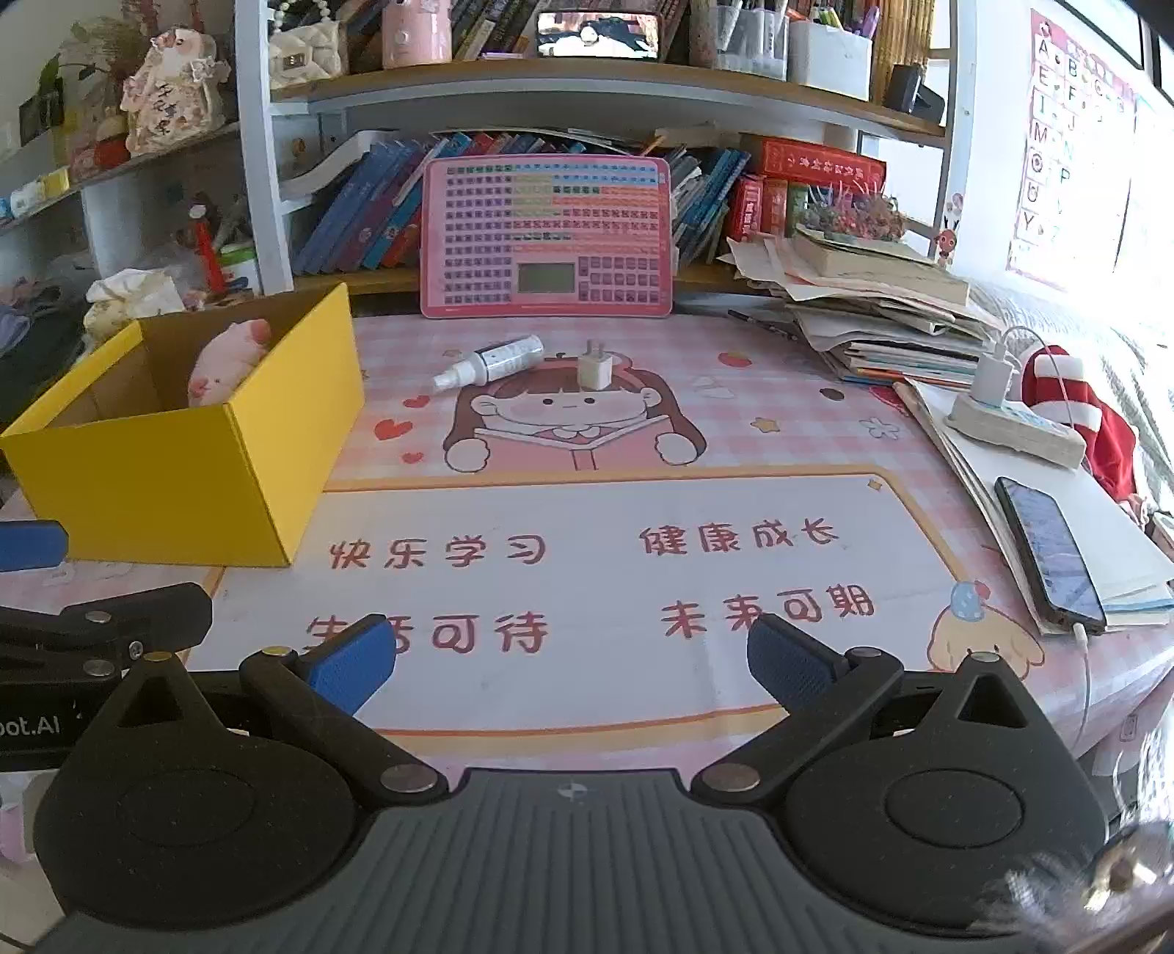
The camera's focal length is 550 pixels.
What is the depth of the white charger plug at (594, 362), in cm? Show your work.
True span ≈ 4.6 cm
Edge pixels: (591, 390), (598, 341)
Apparent span = sqrt((598 - 591)^2 + (390 - 341)^2) = 49 px
Distance from the camera = focal length * true span / apparent span = 550 * 4.6 / 49 = 51.6 cm
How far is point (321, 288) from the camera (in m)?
0.410
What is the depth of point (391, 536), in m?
0.346
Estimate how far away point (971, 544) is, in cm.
34.0
